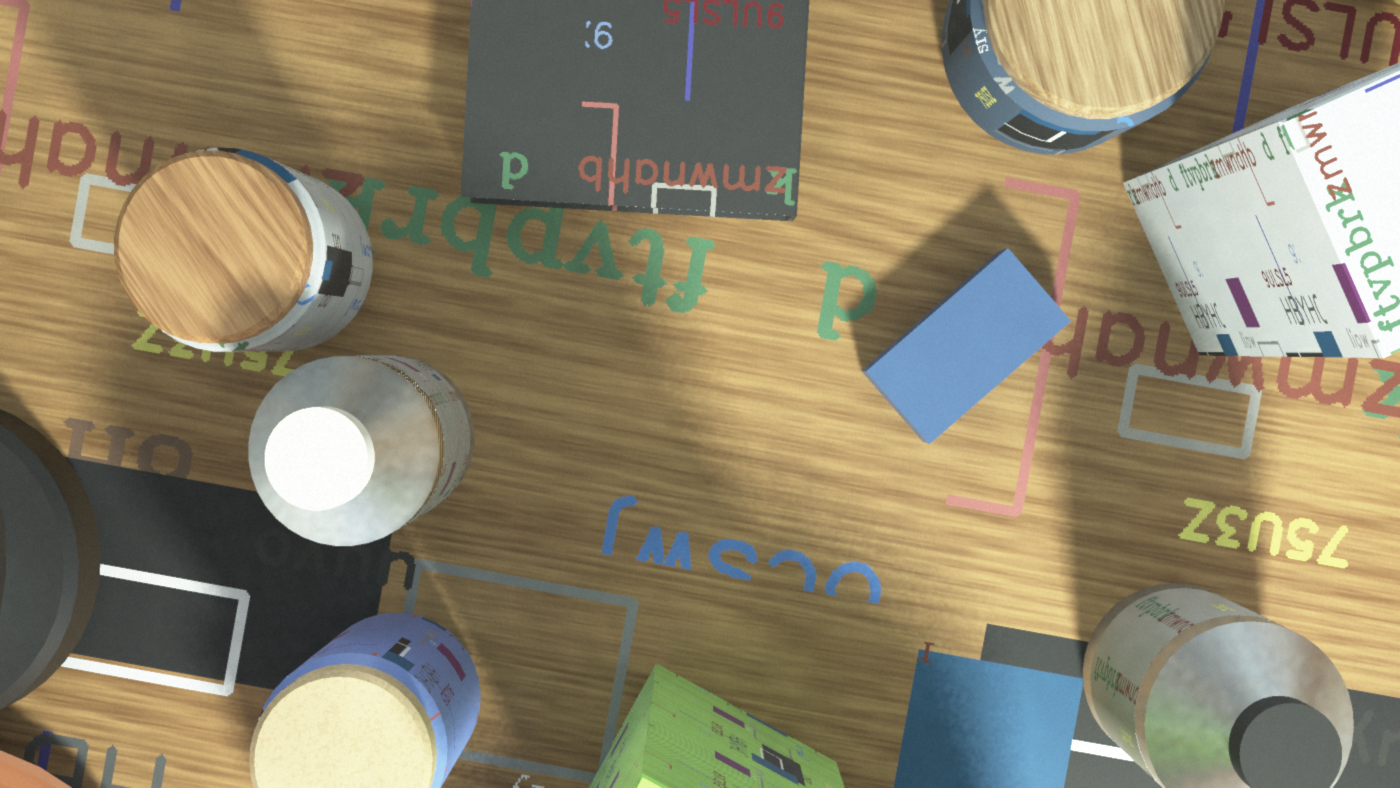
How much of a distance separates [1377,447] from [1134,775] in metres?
0.15

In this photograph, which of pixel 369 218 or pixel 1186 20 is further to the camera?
pixel 369 218

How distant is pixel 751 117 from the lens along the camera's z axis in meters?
0.72

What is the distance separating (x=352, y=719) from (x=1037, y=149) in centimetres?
31.0

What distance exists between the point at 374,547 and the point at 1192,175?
0.32 m

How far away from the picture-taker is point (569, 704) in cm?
76.1

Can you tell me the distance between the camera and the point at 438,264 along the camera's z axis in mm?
757

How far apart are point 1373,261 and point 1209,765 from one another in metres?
0.17

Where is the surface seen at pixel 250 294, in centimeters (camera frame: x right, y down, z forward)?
(-13.7, -3.0, 63.7)

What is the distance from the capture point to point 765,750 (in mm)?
703

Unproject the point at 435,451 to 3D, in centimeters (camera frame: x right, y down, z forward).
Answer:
(-8.3, 1.8, 65.2)

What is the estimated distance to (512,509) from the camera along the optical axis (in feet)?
2.49

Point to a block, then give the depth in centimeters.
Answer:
(966, 345), 73.4 centimeters

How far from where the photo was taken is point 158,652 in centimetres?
76.0

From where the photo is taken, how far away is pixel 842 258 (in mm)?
757

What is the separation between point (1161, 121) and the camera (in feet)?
2.48

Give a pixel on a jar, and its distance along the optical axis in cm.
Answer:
[241,253], 63.7 cm

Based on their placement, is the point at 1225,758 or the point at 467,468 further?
the point at 467,468

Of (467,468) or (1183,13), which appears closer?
(1183,13)
